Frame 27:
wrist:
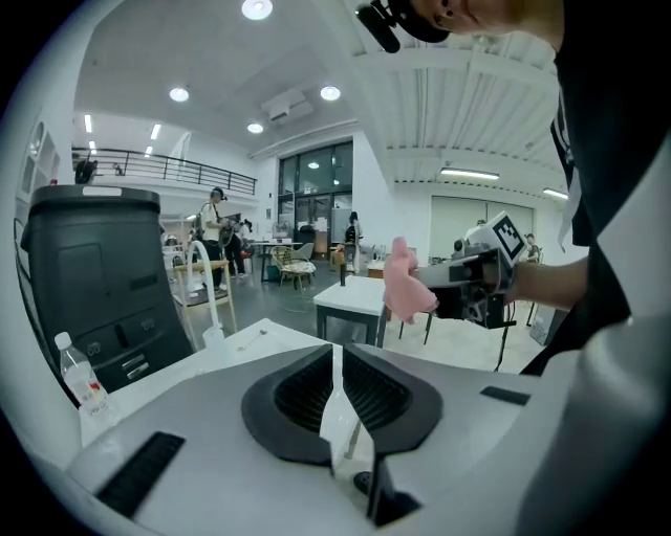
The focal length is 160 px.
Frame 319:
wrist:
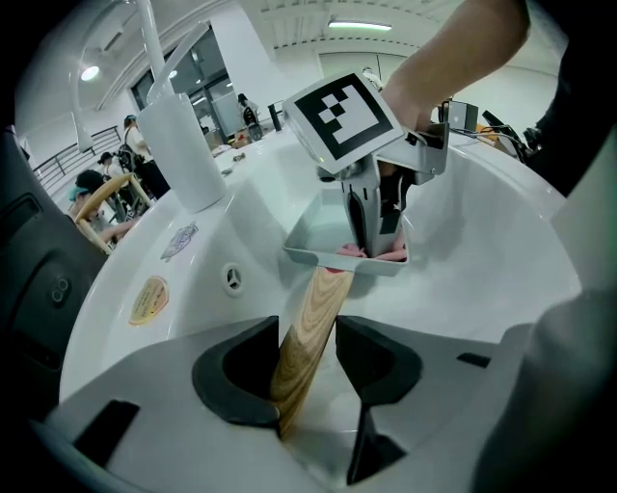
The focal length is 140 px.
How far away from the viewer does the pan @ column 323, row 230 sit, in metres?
Approximately 0.23 meters.
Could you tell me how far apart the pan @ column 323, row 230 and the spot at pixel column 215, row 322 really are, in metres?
Approximately 0.19 meters.
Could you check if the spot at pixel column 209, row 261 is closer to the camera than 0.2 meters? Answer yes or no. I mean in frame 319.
Yes.
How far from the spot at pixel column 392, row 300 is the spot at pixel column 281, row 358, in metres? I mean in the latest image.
Approximately 0.15 meters.
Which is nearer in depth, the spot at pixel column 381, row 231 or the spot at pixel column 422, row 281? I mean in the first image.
The spot at pixel column 422, row 281.
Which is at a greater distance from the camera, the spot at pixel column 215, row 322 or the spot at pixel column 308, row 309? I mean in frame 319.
The spot at pixel column 308, row 309.
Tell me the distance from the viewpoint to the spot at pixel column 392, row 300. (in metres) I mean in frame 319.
Approximately 0.16 meters.
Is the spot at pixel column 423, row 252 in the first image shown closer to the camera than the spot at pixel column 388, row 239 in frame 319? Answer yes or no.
No.
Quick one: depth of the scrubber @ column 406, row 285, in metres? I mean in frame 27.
Approximately 0.17 meters.
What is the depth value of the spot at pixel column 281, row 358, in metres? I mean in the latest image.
Approximately 0.08 meters.
